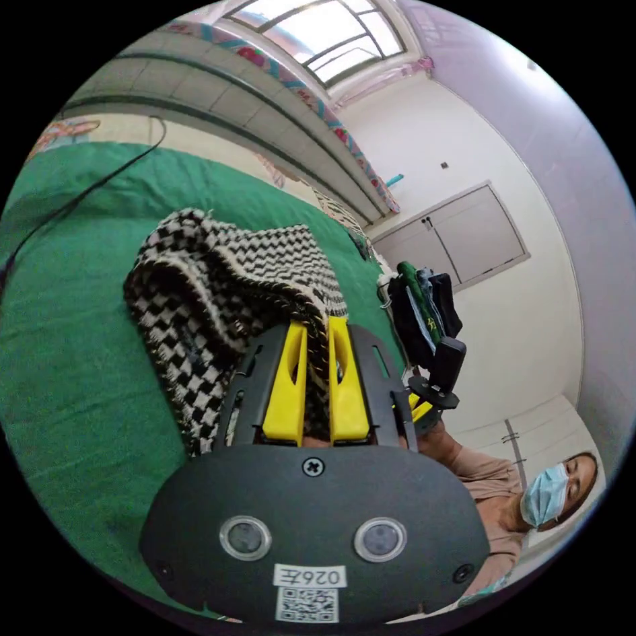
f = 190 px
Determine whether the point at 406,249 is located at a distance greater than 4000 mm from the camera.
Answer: no
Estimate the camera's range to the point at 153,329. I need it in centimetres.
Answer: 15.9 cm
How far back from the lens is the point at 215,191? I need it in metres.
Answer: 0.299 m
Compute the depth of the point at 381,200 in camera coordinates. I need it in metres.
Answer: 1.976 m
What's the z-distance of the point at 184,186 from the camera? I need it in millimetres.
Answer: 243 mm
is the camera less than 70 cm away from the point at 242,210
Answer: yes
